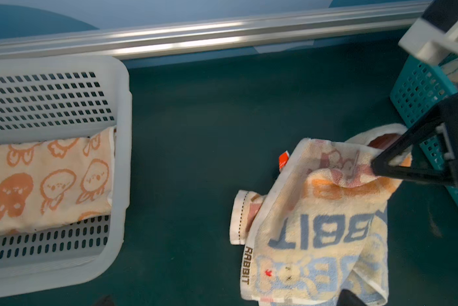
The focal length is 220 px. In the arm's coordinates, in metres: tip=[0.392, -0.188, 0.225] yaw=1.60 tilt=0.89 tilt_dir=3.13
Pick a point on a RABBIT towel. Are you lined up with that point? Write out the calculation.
RABBIT towel: pixel (322, 231)
Spot straight below the gripper: (214, 275)
Gap right in the picture ≈ 0.128 m
Gap up in the picture ≈ 0.043 m
Picture right, in the arm's axes = (cos(yaw), sin(yaw)) = (cos(1.60), sin(1.60)) = (-0.029, 1.000)
Picture up, in the arm's axes = (-sin(yaw), cos(yaw)) = (-1.000, -0.029)
Move = gap right × picture right + gap up × picture up = 0.128 × (-0.029, 1.000) + 0.043 × (-1.000, -0.029) = (-0.047, 0.127) m
New position = tip + move = (0.392, -0.188) + (-0.047, 0.127) = (0.345, -0.061) m
Length of the move = √((-0.047)² + 0.127²) = 0.135 m
Lined up (within 0.02 m)? 0.135 ≥ 0.02, so no
